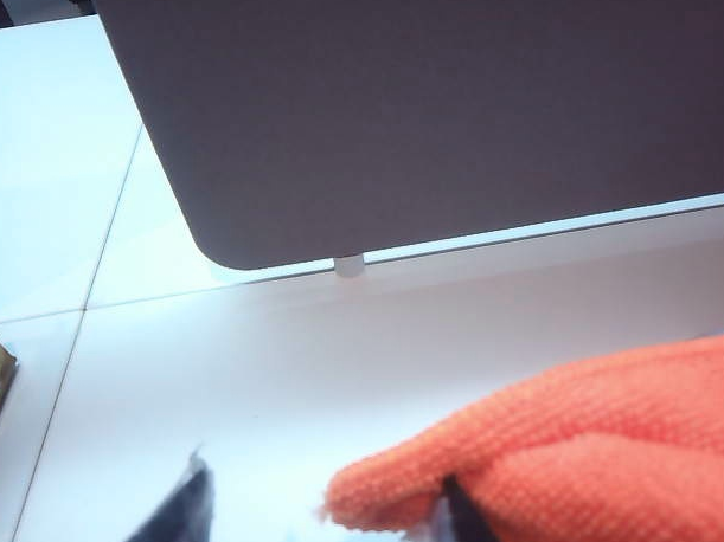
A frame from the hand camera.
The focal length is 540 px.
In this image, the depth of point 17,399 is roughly 35 cm.
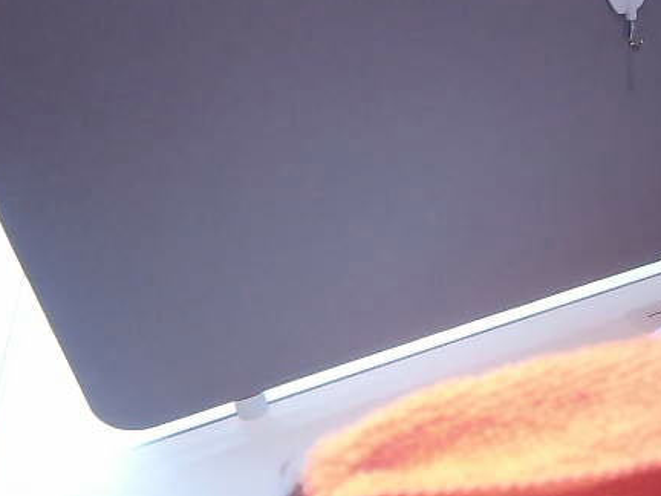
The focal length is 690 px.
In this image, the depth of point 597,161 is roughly 50 cm.
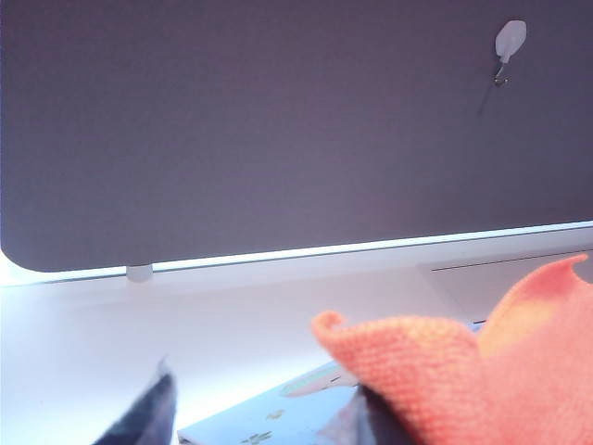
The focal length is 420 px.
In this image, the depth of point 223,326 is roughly 38 cm.
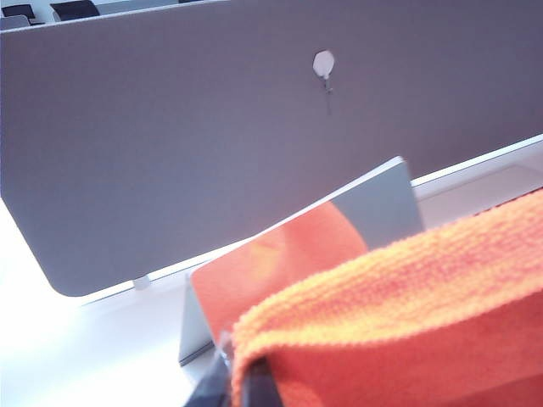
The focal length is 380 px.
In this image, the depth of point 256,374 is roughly 8 cm.
